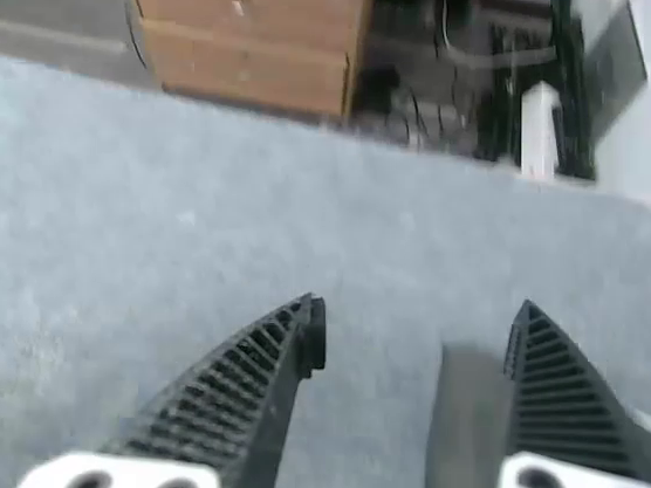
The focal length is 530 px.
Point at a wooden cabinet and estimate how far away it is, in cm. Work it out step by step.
Pixel: (258, 21)
Endpoints: (139, 35), (363, 35)
Span in pixels = 363 - 139 = 224 px
Physical span ≈ 52.2 cm
Depth = focal length × physical span / span in pixels = 530 × 52.2 / 224 = 123.5 cm
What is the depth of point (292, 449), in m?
0.339
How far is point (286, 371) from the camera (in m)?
0.107
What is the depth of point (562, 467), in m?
0.074
